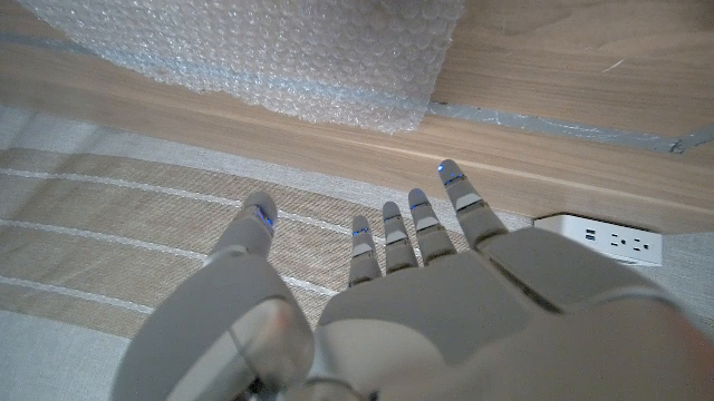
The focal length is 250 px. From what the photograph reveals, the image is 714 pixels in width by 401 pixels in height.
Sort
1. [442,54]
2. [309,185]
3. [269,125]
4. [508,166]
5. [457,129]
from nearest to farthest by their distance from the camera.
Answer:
[442,54] < [457,129] < [508,166] < [269,125] < [309,185]

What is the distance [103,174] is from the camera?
1.815 ft

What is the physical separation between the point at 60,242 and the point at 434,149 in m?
0.765

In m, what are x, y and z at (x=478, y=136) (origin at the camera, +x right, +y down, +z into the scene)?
(0.125, -0.065, 0.246)

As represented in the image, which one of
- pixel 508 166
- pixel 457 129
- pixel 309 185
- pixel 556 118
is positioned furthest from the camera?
pixel 309 185

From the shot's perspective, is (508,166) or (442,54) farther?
(508,166)

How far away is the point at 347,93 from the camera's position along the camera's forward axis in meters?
0.224

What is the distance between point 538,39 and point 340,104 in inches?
6.13

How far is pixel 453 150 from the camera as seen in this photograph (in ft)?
0.930

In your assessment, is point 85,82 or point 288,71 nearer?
point 288,71

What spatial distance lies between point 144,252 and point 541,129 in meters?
0.669

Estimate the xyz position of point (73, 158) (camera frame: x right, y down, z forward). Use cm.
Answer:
(-64.0, -10.3, 57.0)

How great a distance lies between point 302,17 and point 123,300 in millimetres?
604

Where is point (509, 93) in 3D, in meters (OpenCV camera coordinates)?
(0.116, -0.078, 0.183)

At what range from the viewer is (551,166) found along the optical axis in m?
0.267

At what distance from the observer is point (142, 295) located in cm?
48.8

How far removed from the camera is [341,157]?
38.9cm

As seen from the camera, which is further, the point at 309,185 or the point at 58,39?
the point at 309,185

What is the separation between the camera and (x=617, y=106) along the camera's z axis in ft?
0.569

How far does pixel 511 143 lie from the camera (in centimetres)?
24.3

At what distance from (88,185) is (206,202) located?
28.8 centimetres

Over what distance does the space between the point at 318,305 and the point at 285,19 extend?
40.2 centimetres

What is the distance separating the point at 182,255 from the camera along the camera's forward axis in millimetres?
496
